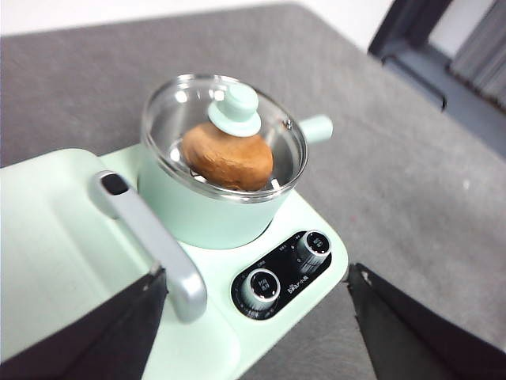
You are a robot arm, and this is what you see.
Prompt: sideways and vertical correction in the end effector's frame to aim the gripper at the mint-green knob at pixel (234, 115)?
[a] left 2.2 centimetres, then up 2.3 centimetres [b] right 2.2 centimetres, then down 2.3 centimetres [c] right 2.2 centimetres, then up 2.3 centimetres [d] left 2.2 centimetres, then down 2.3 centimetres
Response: [a] left 2.2 centimetres, then up 2.3 centimetres

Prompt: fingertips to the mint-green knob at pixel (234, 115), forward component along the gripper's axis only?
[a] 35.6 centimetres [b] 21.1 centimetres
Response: [b] 21.1 centimetres

